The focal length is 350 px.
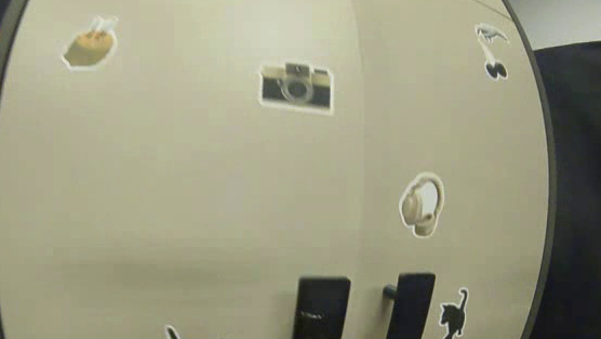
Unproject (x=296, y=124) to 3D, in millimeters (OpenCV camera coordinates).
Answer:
(-1, -33, 223)

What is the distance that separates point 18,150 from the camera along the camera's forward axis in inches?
6.07

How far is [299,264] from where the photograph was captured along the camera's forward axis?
215 millimetres

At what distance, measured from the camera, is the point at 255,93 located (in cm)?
21.5

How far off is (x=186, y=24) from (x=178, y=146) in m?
0.097

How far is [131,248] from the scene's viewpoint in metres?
0.178

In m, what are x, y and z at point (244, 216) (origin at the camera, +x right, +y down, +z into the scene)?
(-0.033, 0.032, 0.205)

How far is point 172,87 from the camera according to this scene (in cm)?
19.6

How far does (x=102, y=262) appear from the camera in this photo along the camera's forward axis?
0.558 ft

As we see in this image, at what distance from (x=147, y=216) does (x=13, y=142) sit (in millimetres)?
100

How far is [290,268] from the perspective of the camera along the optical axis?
21.3 cm

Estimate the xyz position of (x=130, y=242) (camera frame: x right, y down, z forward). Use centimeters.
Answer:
(-9.8, 4.6, 17.8)

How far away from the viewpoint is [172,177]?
7.52 inches

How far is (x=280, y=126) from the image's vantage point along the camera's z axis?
21.9 centimetres

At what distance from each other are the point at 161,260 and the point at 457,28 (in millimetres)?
370
